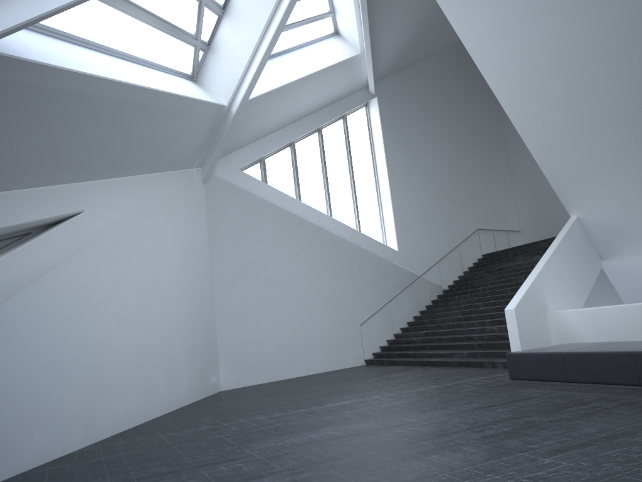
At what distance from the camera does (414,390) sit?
10.3 m

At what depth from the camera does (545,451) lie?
4.99 metres

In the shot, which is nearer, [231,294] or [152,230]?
[152,230]

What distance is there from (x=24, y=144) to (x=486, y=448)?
663 cm

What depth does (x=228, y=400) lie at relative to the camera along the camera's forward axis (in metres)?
12.0

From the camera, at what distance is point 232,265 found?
1536 centimetres

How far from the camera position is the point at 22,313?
7125mm

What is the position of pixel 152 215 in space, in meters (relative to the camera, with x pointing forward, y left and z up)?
(11.55, 3.51, 0.53)

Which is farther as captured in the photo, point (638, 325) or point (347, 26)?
point (347, 26)

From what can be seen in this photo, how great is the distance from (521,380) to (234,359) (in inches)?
322

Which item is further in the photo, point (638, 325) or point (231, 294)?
point (231, 294)

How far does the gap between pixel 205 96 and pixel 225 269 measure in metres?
4.77

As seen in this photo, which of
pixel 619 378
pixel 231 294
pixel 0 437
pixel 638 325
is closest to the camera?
pixel 0 437

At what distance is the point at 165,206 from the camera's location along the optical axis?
12322mm

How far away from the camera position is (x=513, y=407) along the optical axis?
288 inches

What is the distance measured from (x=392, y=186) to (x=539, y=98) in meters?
7.84

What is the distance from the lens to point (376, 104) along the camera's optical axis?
2083 centimetres

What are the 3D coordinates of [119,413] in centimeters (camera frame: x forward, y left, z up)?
(919, 333, -286)

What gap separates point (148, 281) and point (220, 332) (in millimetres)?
4146

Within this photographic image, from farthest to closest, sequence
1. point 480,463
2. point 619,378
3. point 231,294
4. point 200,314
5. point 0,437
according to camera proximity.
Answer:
1. point 231,294
2. point 200,314
3. point 619,378
4. point 0,437
5. point 480,463

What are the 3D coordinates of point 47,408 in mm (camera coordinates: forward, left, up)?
(7386, 3627, -2220)

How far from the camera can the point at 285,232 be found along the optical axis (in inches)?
660

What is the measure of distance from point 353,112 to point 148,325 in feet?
41.5
